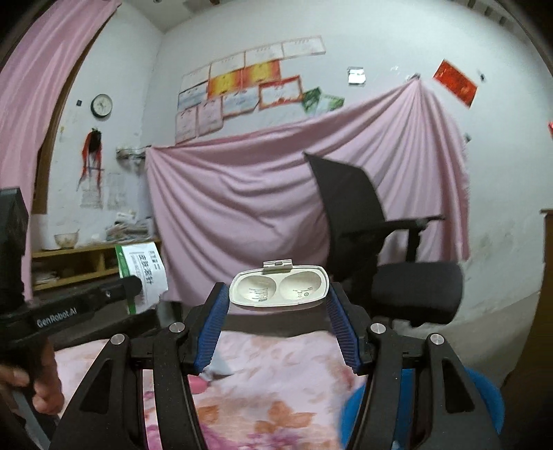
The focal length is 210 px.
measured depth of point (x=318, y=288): 0.115 metres
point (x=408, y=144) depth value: 0.893 metres
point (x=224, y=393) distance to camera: 0.227 metres
